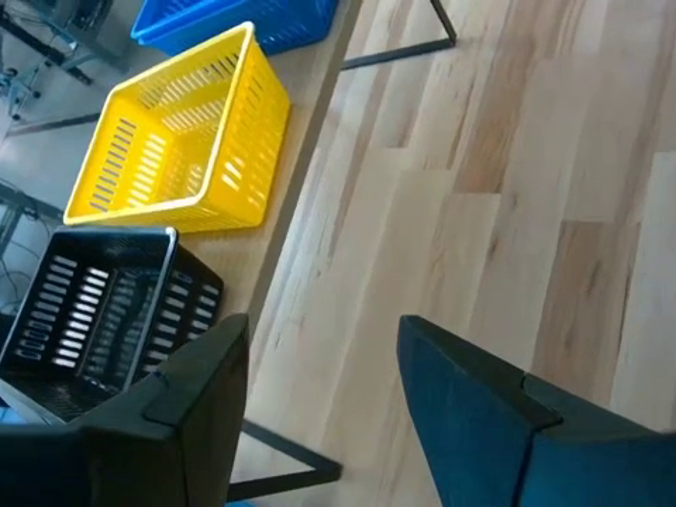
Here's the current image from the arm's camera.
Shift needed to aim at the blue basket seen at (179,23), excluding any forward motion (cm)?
Centering the claw on the blue basket seen at (179,23) means moving it 9 centimetres left and 10 centimetres up.

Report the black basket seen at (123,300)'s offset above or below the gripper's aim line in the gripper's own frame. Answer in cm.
For the arm to point straight at the black basket seen at (123,300), its up/down shift in gripper coordinates is 10 centimetres down.

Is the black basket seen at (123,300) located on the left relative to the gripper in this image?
yes

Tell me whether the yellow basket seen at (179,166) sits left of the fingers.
yes

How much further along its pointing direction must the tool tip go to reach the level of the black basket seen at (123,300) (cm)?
The forward distance from the fingertips along the gripper's pointing direction to the black basket seen at (123,300) is 22 centimetres.

